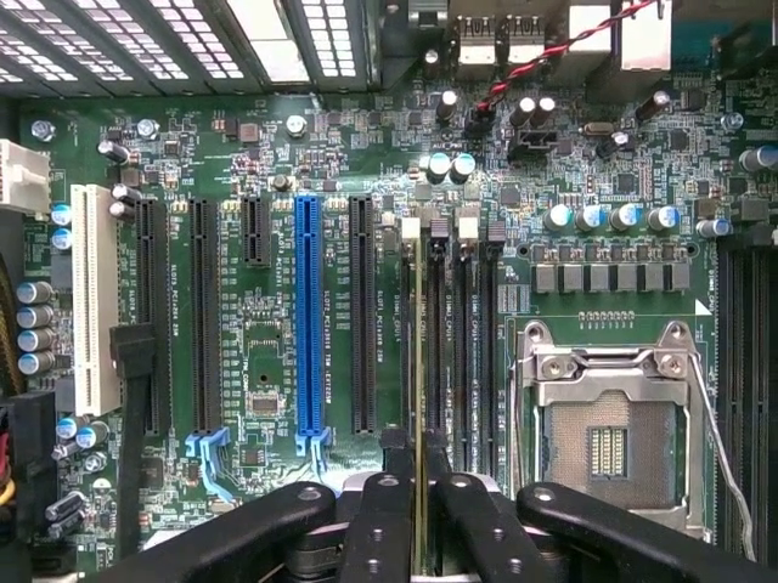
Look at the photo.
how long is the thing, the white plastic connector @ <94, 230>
About 8.5 cm.
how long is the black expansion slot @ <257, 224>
About 2.6 cm.
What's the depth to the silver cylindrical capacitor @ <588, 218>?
About 18.1 cm.
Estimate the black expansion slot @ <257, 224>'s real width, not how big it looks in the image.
About 1.1 cm.
